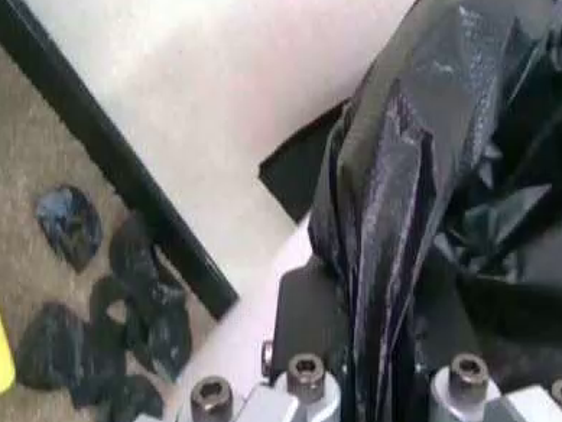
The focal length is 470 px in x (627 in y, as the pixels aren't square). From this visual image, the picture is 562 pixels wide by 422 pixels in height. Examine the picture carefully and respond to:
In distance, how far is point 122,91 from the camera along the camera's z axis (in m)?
0.432

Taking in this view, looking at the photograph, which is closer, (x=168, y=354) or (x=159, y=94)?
(x=159, y=94)

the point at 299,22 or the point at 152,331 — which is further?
the point at 152,331

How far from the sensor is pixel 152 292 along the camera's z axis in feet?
1.714

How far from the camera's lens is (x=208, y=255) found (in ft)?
1.741

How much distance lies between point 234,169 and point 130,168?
11.8 cm

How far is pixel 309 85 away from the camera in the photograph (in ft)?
1.189

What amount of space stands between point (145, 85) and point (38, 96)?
12.3 centimetres

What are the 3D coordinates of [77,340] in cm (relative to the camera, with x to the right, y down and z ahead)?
(-19.2, 9.3, 45.3)

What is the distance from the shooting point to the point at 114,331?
0.486m

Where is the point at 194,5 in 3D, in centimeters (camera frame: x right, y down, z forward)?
(-6.2, -11.1, 35.6)

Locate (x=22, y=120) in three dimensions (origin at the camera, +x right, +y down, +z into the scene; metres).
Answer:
(-0.235, -0.061, 0.452)

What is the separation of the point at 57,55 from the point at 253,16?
0.202 m

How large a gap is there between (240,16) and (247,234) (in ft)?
0.601

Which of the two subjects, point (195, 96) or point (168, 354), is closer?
point (195, 96)

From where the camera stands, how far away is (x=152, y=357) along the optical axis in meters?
0.513

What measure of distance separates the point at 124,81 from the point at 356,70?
206 mm

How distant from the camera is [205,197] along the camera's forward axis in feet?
1.560

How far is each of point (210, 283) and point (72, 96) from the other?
20.5cm

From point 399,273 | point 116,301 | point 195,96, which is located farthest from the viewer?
point 116,301

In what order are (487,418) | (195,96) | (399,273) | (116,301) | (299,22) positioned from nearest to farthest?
1. (487,418)
2. (399,273)
3. (299,22)
4. (195,96)
5. (116,301)

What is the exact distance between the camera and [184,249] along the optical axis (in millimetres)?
529

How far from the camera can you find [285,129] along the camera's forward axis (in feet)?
1.286
